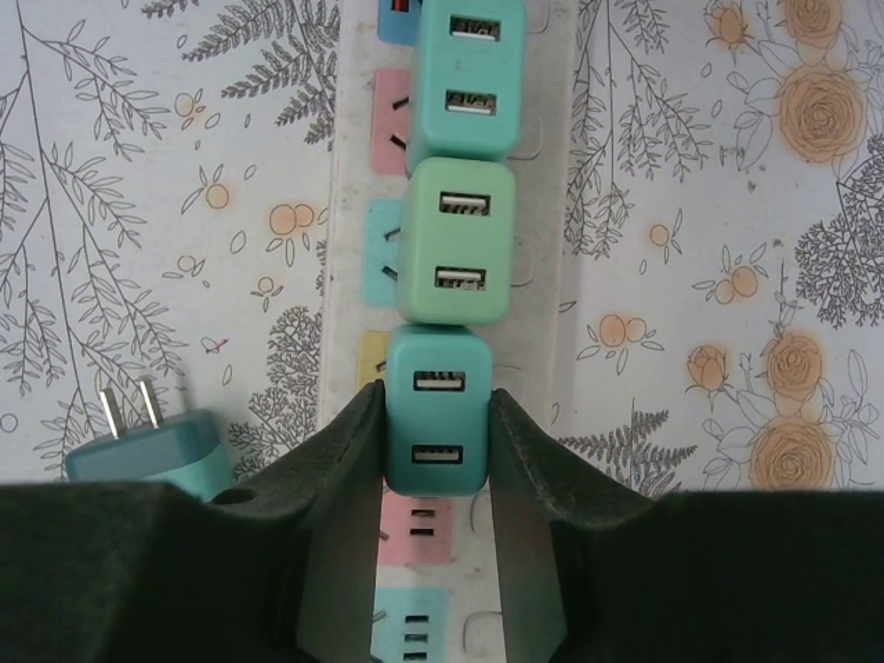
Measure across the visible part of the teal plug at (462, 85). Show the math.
True size ≈ 2.6 cm
Edges: (412, 83), (521, 89)
Size in the image = √((521 - 412)² + (89 - 83)²) = 109 px
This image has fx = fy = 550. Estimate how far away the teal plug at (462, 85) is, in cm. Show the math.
Depth = focal length × true size / size in the image = 550 × 2.6 / 109 = 13.1 cm
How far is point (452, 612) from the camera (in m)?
0.18
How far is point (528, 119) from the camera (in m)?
0.18
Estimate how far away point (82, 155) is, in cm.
18.8
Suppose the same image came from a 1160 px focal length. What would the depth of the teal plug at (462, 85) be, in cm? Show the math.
Depth = focal length × true size / size in the image = 1160 × 2.6 / 109 = 27.7 cm
